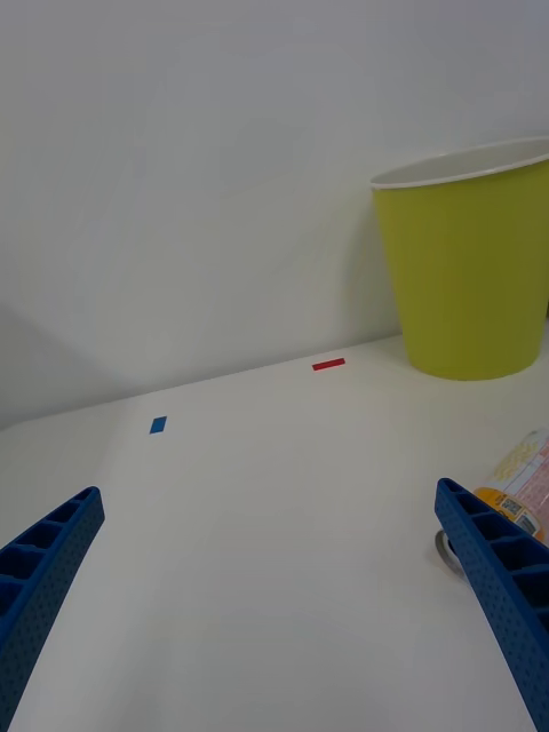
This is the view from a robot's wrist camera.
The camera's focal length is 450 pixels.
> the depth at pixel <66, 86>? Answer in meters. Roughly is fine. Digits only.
0.52
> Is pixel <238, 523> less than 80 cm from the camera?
Yes
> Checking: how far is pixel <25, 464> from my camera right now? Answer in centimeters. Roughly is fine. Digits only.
61
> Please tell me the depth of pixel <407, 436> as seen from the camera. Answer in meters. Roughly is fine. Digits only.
0.46
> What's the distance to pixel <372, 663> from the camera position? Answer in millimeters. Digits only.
270
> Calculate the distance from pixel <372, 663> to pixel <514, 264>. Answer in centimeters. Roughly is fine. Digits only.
37
